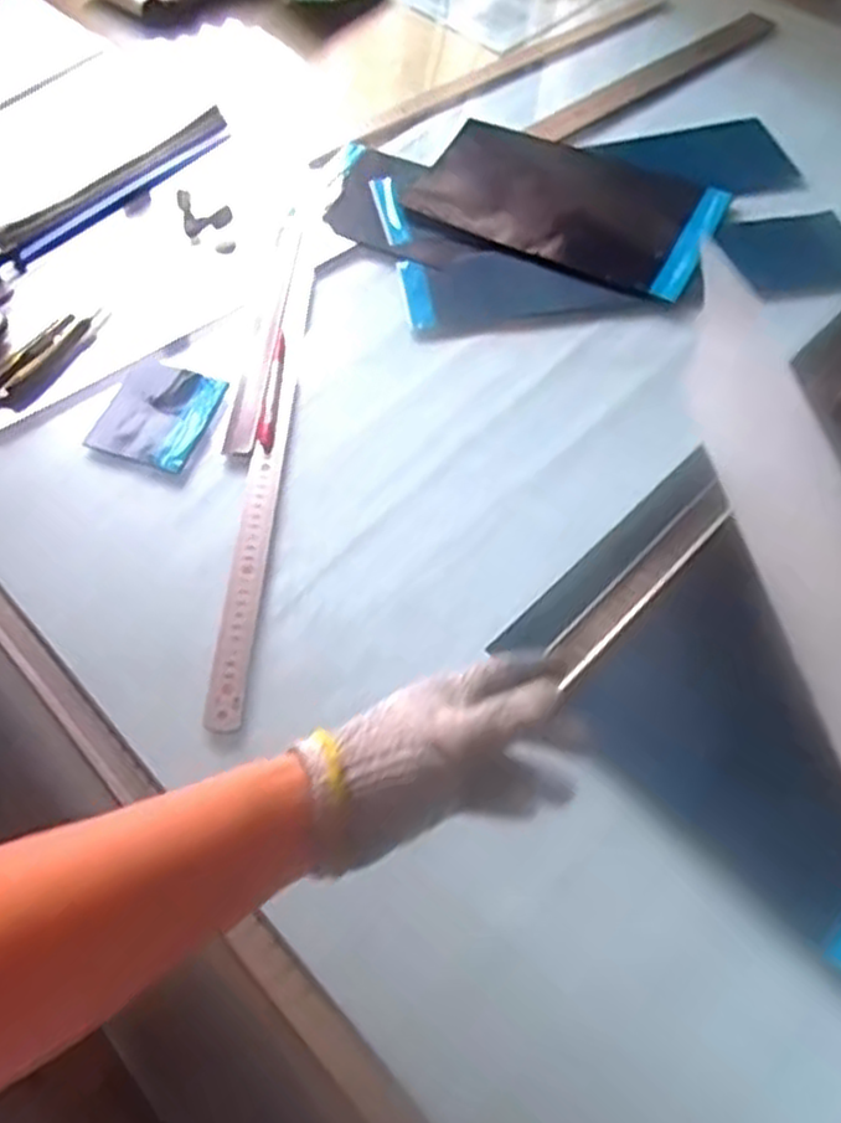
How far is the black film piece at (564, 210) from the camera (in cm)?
94.1
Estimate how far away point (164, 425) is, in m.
0.808
